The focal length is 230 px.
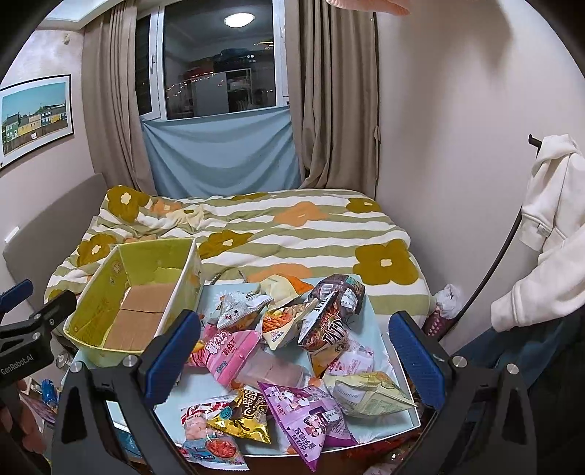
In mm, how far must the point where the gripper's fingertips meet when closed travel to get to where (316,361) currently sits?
252

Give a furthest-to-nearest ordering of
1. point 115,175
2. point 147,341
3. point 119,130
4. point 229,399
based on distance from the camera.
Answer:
1. point 115,175
2. point 119,130
3. point 147,341
4. point 229,399

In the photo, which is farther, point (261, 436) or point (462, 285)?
point (462, 285)

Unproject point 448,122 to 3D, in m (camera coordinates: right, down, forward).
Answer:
(0.670, -0.548, 0.683)

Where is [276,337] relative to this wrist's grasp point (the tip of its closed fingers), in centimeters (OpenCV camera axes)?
(-2.7, 10.0, 20.0)

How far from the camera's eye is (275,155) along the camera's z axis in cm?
158.7

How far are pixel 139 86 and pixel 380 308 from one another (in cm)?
209.3

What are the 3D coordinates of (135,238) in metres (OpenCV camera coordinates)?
(-0.928, -0.067, 1.086)

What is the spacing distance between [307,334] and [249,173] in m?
1.567

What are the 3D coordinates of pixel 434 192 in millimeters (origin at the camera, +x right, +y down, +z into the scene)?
(678, -273, 901)

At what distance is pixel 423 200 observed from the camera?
99.5cm

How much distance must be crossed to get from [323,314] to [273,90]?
1618 millimetres

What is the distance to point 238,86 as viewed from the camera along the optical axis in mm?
1289

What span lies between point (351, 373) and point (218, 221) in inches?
42.05

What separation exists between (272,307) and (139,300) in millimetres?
369

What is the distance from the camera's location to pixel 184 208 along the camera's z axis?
1232 millimetres

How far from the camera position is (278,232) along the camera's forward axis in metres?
1.038

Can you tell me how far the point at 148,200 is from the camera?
115.3cm

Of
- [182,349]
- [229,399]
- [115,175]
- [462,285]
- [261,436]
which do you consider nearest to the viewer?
[182,349]

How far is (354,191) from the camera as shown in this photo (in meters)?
1.488

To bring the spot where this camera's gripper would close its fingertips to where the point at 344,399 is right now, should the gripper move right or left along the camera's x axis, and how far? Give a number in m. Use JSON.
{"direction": "right", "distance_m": 0.062}

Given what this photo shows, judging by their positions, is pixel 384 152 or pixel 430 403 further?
pixel 384 152

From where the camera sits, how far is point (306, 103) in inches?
45.89

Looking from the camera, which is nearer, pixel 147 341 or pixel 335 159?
pixel 147 341

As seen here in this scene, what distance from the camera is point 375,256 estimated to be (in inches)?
34.65

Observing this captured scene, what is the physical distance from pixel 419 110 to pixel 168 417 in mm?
1448

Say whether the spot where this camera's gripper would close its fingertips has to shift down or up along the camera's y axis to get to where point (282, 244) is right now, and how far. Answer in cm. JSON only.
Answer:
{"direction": "up", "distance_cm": 5.6}
